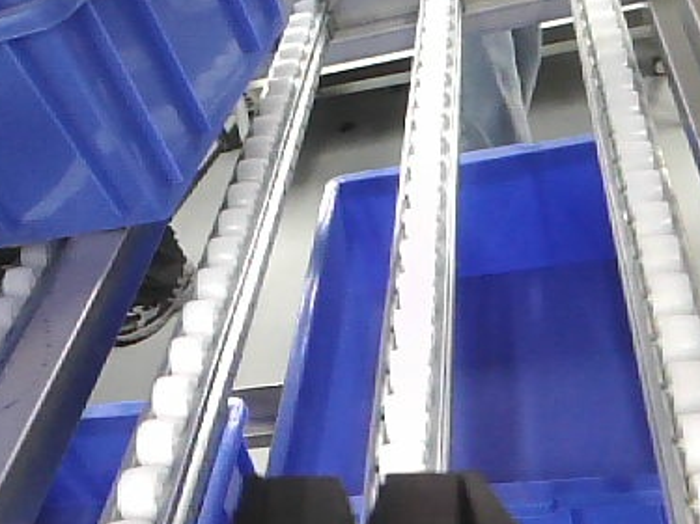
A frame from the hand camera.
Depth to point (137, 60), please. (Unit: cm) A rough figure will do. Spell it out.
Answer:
sixty-four centimetres
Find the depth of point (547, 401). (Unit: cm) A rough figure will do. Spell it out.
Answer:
ninety-two centimetres
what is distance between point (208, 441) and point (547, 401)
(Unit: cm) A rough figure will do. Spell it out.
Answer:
forty-six centimetres
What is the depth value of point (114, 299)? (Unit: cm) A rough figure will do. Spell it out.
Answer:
sixty-five centimetres
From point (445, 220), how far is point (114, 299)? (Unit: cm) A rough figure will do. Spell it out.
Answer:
twenty-four centimetres
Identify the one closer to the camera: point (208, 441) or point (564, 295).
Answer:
point (208, 441)
